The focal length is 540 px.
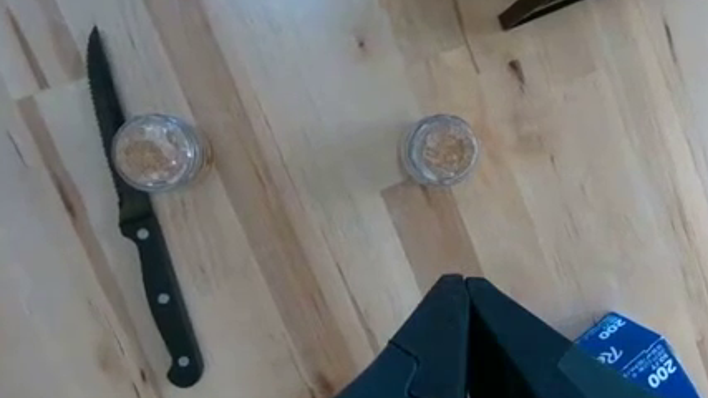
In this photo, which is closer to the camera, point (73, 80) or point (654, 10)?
point (73, 80)

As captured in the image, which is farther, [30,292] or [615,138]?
[615,138]

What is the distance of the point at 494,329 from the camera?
3.05 inches

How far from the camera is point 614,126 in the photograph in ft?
1.16

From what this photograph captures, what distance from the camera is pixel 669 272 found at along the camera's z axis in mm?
361

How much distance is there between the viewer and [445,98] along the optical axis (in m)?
0.34

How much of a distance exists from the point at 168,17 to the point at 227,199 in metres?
0.11

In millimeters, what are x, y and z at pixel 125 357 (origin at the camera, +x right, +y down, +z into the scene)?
(-136, 95, 336)

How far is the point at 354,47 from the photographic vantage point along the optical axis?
337mm

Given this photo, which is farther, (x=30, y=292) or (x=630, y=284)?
(x=630, y=284)

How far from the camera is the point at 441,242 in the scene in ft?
1.14

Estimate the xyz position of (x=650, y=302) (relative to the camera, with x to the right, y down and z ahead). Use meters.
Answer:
(0.212, 0.074, 0.361)

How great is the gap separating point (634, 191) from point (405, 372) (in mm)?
349

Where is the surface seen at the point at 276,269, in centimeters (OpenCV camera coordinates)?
(-4.7, 4.4, 34.0)

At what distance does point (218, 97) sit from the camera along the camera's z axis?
0.33 metres

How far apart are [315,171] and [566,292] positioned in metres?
0.19

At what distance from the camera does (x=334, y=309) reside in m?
0.34

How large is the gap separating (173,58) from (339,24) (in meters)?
0.10

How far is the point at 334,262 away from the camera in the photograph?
1.124 ft

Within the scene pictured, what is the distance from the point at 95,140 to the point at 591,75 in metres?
0.31

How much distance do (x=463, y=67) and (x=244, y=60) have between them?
13.6 centimetres
